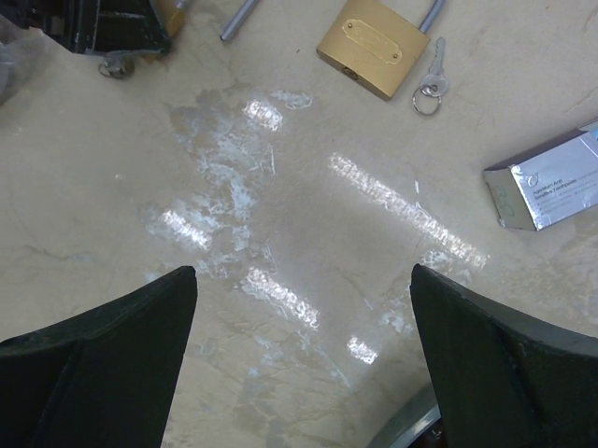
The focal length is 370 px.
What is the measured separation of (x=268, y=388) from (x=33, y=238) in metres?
0.24

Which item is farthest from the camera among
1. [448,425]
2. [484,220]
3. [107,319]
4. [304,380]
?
[304,380]

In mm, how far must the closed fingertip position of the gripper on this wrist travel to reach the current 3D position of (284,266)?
149

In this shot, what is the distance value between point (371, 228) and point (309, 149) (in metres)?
0.08

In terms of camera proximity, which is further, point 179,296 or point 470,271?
point 470,271

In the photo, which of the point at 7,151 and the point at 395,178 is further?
the point at 7,151

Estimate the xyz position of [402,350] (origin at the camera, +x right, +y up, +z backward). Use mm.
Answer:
(77, -97, -294)

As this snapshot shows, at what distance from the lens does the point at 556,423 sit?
0.07 meters

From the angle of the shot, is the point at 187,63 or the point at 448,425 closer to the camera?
the point at 448,425

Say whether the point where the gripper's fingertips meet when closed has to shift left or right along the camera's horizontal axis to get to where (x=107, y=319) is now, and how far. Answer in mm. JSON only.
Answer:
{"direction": "left", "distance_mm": 47}

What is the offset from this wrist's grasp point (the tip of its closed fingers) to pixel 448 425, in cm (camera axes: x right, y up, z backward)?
(4.5, -4.2, 3.9)

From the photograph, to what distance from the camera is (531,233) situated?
0.914 ft

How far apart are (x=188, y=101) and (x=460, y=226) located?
23.6 cm

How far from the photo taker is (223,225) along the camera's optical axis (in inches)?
11.77

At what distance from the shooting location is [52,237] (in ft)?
1.03

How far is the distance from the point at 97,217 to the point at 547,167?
341 millimetres

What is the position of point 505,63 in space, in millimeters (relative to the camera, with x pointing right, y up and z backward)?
(148, 125, -271)

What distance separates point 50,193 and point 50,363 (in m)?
0.30

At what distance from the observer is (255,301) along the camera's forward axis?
30.2cm

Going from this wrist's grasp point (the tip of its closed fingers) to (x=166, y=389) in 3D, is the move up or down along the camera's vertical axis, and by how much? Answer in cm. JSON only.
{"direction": "down", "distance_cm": 3.4}

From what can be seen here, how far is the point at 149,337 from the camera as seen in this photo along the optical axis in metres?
0.10

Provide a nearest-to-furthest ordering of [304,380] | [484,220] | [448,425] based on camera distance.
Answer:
[448,425] → [484,220] → [304,380]

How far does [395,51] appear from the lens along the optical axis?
0.860 feet

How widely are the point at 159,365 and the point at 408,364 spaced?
0.23 m

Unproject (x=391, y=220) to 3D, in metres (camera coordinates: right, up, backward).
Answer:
(0.067, 0.007, -0.287)

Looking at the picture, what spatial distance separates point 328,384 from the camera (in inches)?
11.88

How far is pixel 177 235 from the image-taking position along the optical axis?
0.30 m
